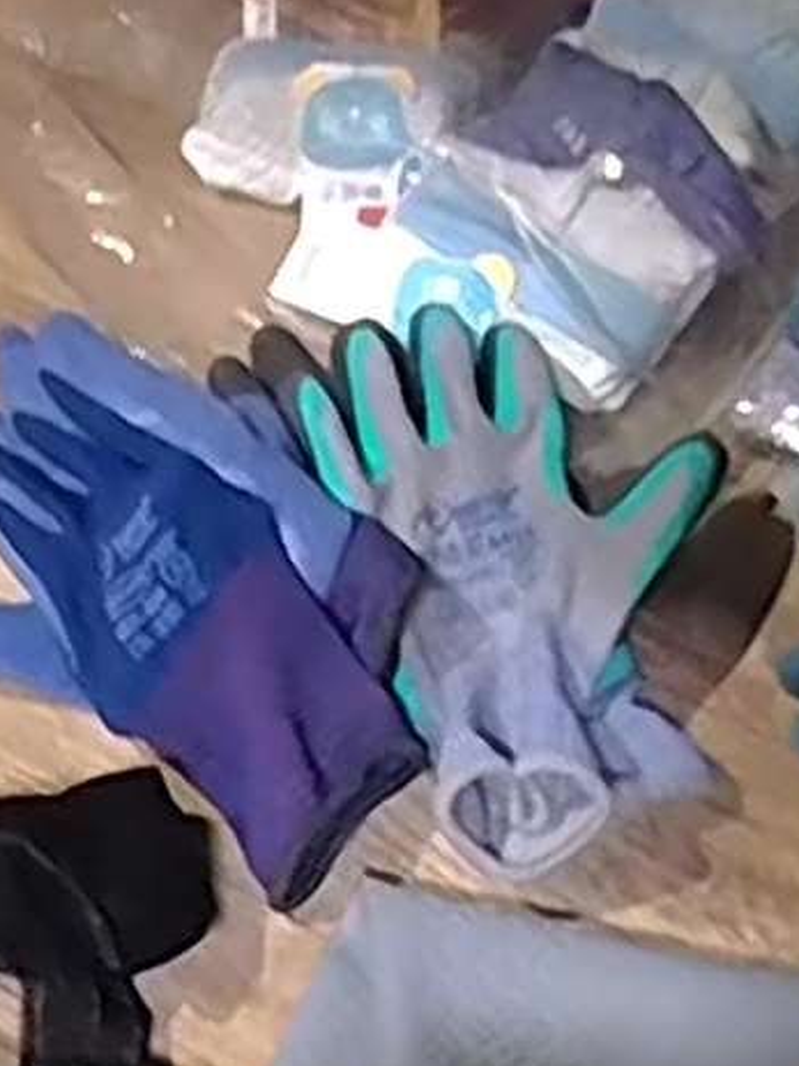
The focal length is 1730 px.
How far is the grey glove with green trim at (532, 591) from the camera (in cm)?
57.3
